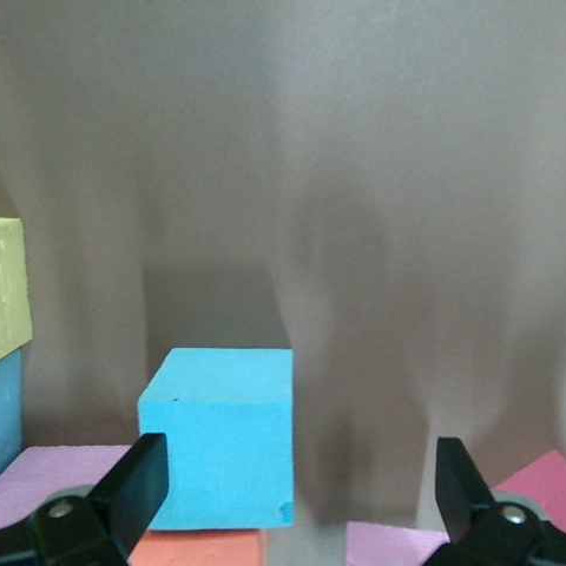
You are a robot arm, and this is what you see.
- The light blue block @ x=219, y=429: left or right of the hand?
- Left.
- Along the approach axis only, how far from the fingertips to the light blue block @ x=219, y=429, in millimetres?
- ~8 millimetres.
